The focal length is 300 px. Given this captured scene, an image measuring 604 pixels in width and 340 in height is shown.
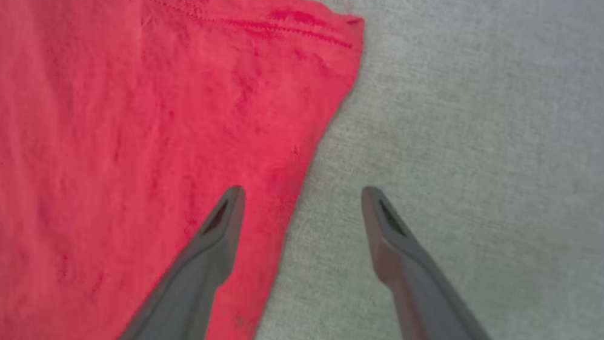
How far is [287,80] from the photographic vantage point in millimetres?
149

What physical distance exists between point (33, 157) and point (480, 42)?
24.1 centimetres

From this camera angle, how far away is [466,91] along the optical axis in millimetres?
148

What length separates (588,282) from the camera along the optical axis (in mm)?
141

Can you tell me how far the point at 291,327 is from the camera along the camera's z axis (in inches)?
5.65

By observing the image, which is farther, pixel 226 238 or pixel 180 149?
pixel 180 149

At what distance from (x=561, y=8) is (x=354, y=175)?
0.144 m

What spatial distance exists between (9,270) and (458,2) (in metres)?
0.276

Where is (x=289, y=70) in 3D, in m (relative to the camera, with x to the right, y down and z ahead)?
(-0.006, -0.050, 0.150)

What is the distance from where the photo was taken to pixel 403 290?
72 millimetres

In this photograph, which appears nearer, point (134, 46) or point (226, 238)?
point (226, 238)

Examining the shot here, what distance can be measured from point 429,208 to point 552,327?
0.286 ft

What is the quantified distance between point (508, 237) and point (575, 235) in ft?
0.115

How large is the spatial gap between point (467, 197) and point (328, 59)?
9.8cm

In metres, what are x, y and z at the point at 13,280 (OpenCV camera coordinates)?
(-0.153, 0.059, 0.146)

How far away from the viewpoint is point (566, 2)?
0.504 ft

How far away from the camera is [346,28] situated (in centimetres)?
15.1

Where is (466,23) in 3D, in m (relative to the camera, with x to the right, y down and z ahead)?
(0.085, -0.076, 0.152)

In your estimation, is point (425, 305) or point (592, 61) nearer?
point (425, 305)

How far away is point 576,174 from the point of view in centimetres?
14.4

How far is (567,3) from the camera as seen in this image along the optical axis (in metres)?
0.154
